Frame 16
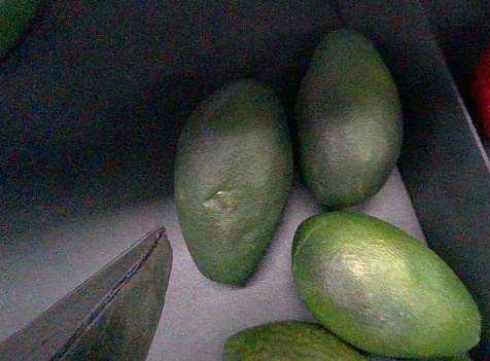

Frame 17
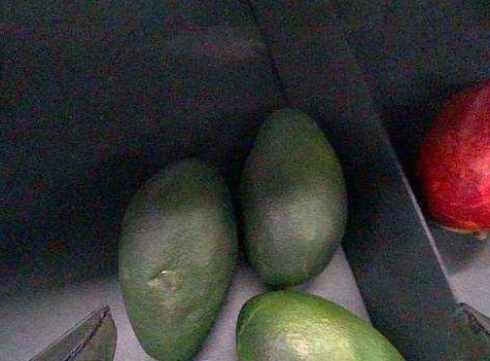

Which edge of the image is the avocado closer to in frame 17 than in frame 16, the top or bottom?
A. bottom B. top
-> A.
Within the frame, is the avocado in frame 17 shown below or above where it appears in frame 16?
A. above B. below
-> B.
